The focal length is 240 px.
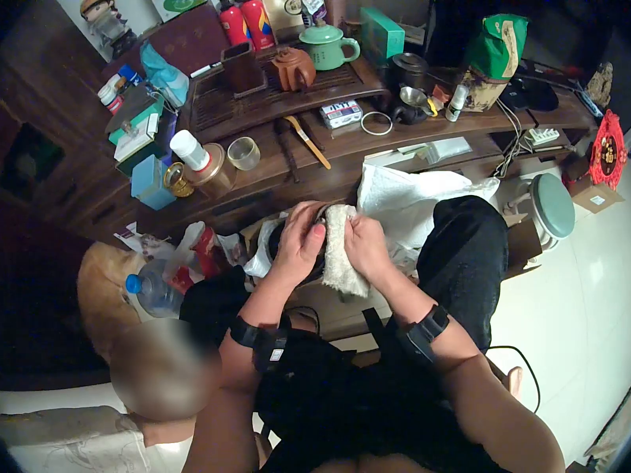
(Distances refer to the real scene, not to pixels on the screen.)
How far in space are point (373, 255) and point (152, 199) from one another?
0.497m

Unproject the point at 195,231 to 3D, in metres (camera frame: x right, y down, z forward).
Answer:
(-0.319, -0.016, 0.592)

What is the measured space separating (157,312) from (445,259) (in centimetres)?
83.1

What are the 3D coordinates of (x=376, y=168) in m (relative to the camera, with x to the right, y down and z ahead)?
(0.148, -0.166, 0.565)

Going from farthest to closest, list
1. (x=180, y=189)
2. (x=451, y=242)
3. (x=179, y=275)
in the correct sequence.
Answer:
(x=179, y=275) → (x=180, y=189) → (x=451, y=242)

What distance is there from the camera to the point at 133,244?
2.302ft

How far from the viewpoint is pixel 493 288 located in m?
0.342

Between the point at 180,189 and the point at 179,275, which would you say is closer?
the point at 180,189

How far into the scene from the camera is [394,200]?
60.6 cm

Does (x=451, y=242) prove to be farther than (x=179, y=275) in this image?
No

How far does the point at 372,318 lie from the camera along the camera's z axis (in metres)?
0.518

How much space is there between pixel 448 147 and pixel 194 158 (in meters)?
0.713

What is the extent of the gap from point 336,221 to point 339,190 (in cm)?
36.2

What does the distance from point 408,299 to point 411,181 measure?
365 mm

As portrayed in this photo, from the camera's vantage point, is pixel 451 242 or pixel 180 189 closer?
pixel 451 242

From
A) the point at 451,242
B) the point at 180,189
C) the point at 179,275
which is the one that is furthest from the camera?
the point at 179,275

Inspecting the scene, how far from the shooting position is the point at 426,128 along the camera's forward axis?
48.5cm

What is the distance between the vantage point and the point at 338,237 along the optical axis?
0.329 metres

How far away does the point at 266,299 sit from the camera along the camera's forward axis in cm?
33.0

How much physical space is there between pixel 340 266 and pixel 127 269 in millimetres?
1215

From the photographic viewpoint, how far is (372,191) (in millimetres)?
610

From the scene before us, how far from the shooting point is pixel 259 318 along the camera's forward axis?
32.6cm

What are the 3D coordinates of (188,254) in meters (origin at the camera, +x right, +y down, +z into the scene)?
(-0.349, 0.047, 0.602)
